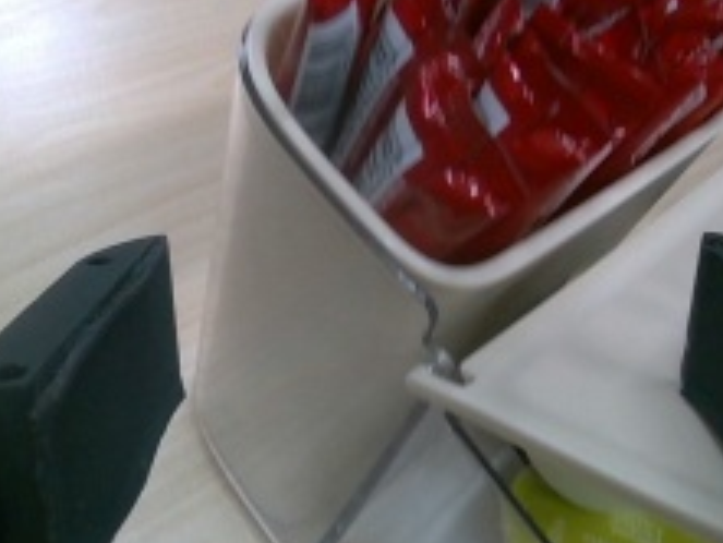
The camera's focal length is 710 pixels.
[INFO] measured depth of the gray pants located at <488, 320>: Gray pants not found
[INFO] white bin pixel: <325, 282>
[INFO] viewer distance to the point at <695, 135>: 0.154 meters
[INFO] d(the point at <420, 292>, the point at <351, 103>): 0.046 meters
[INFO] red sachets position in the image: <521, 50>
